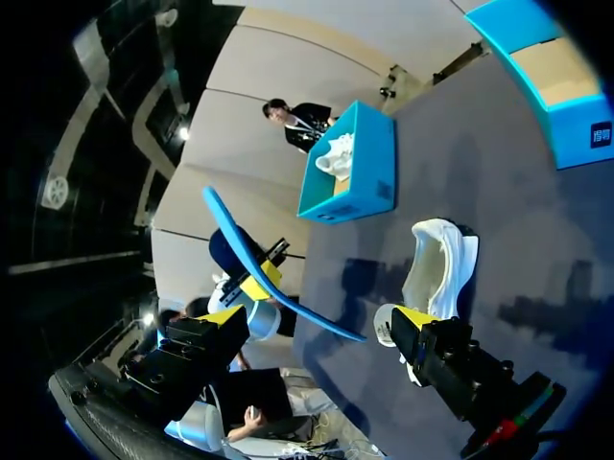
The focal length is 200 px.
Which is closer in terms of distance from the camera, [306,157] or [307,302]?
[307,302]

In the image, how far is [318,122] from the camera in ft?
5.112

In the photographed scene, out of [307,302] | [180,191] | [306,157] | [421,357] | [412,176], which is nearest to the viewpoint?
[421,357]

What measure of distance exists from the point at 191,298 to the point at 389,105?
9.511ft

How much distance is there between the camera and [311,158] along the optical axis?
0.801 m

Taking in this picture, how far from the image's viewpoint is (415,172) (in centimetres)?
43.6

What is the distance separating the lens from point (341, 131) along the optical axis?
2.044 feet

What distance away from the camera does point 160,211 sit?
4.334 feet

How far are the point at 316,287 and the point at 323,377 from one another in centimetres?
37.3

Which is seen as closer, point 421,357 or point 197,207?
point 421,357

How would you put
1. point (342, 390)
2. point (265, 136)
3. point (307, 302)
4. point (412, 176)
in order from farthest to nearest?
1. point (265, 136)
2. point (307, 302)
3. point (342, 390)
4. point (412, 176)

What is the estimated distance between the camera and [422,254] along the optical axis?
0.997ft

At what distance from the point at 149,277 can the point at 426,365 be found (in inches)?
265.83

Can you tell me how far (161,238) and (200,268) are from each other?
1.455ft

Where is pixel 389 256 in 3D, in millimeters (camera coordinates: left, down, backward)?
(-172, 51, -477)

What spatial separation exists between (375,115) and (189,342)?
627mm

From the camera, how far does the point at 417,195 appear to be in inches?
16.63

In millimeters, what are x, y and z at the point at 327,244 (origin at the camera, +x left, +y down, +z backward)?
(-30, 36, -812)

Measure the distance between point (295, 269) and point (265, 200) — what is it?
2.277ft

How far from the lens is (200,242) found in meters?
1.448

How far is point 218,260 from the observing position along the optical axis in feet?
0.906

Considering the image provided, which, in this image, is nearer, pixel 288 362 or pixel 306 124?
pixel 306 124

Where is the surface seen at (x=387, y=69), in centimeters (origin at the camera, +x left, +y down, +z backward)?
(-76.8, -191.3, -163.9)
